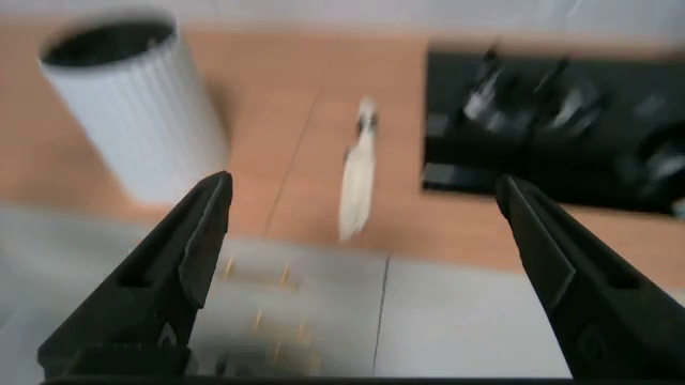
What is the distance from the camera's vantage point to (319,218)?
0.46 meters

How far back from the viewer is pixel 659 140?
525 mm

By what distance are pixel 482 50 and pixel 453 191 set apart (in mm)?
371

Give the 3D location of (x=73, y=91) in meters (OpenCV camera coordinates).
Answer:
(-0.253, -0.096, 0.328)

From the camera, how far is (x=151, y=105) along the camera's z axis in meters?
0.36

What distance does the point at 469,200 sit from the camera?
47.0 cm

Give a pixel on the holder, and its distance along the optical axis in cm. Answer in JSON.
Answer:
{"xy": [135, 102], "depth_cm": 34.7}

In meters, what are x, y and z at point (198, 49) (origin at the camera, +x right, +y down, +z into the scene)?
(-0.303, -0.303, 0.739)

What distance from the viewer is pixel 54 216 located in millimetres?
496

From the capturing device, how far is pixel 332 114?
589mm

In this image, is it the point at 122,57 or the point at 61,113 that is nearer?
the point at 122,57

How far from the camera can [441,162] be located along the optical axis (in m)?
0.51

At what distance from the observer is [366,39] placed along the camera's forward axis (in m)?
0.74

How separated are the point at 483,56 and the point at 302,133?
1.278 ft

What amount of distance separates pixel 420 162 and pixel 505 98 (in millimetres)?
207

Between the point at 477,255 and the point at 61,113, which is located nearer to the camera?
the point at 477,255

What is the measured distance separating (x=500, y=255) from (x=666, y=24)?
0.68 metres

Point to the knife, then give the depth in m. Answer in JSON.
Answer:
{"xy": [359, 175], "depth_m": 0.488}
